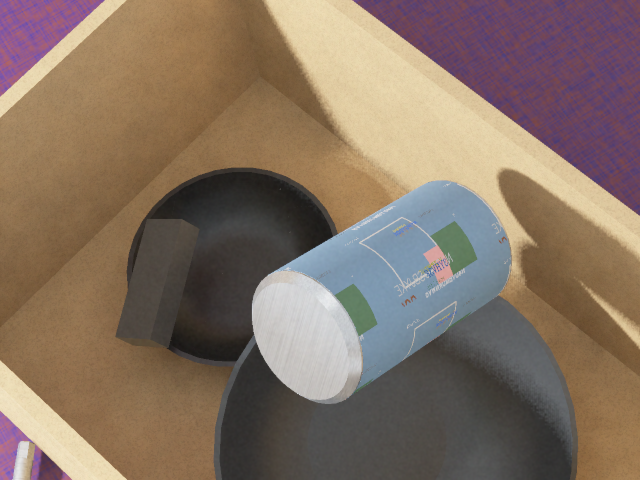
Which one is closer up, the can at pixel column 380, row 290 or the spot at column 634, row 465?
A. the spot at column 634, row 465 B. the can at pixel column 380, row 290
Answer: B
Which one is closer up, the spot at column 430, row 105 or the spot at column 100, row 257?
A. the spot at column 100, row 257 B. the spot at column 430, row 105
Answer: B
Which one is closer up, the spot at column 325, row 313 or the spot at column 156, row 7?
A. the spot at column 156, row 7 B. the spot at column 325, row 313
Answer: B
